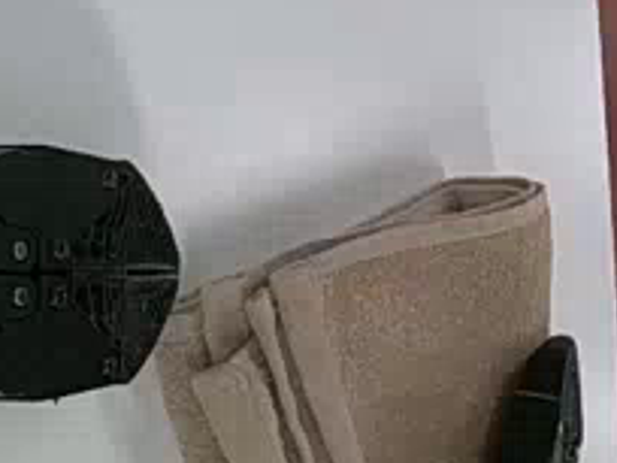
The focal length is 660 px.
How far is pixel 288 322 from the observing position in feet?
0.79

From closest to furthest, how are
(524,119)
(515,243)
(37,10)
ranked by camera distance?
(37,10) → (515,243) → (524,119)

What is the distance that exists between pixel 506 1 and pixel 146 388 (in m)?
0.28

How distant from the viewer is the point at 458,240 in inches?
10.87

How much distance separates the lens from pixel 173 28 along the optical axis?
0.808ft

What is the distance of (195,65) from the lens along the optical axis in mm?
253

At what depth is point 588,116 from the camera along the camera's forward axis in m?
0.44

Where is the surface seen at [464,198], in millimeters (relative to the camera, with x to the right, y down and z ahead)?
(76, -16, 311)

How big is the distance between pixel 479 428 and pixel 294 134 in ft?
0.54

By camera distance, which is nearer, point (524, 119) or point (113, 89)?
point (113, 89)

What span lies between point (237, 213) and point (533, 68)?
0.726 ft

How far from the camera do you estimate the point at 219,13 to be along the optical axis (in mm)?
257

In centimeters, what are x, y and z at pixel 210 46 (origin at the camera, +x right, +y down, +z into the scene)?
(-3.5, -6.9, 25.6)

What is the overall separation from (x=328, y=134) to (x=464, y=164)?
3.99 inches

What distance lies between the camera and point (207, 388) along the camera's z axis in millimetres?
231

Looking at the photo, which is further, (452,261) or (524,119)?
(524,119)

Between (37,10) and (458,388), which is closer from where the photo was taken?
(37,10)

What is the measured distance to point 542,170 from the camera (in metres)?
0.41

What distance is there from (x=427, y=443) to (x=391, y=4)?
0.20 metres

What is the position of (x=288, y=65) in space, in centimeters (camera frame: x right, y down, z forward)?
(-0.7, -6.8, 27.9)

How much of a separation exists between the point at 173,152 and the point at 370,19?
0.378ft

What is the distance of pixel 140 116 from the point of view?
0.798 feet

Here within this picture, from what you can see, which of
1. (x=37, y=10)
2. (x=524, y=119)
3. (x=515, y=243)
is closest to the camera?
(x=37, y=10)
